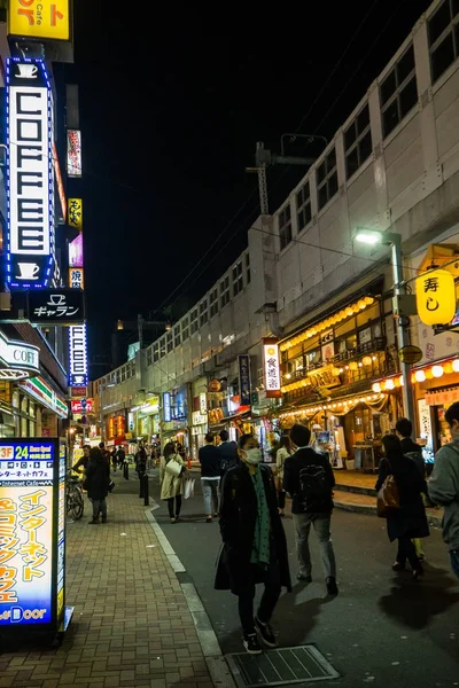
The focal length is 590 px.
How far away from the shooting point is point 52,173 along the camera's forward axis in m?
12.3

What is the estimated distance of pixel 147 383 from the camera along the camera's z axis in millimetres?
73688

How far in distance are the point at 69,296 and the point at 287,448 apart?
5846 mm

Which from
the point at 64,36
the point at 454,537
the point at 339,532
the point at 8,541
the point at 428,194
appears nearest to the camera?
the point at 454,537

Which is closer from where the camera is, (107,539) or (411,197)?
(107,539)

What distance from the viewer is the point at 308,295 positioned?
27.5 metres

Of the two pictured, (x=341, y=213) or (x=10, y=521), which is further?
(x=341, y=213)

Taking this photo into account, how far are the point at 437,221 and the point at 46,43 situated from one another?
11278 mm

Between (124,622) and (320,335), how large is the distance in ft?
74.3

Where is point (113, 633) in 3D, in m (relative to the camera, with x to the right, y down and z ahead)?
(-1.09, 2.71, 5.52)

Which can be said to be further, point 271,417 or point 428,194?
point 271,417

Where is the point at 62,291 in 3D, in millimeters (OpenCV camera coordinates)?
(-3318, -1038, 11711)

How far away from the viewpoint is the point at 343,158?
24.2 meters

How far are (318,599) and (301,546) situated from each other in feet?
2.87

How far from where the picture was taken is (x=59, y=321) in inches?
456

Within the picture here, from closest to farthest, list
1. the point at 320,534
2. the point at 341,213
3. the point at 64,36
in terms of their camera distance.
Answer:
the point at 320,534
the point at 64,36
the point at 341,213

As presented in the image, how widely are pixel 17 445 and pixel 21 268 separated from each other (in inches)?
274

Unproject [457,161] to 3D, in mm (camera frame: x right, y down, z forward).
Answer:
(6323, -5081, 16359)

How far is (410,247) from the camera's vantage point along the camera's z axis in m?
18.7

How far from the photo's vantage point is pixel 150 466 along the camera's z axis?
165 feet

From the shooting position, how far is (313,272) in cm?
2738

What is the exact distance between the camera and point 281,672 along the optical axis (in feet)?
15.1

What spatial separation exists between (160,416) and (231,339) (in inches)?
1033
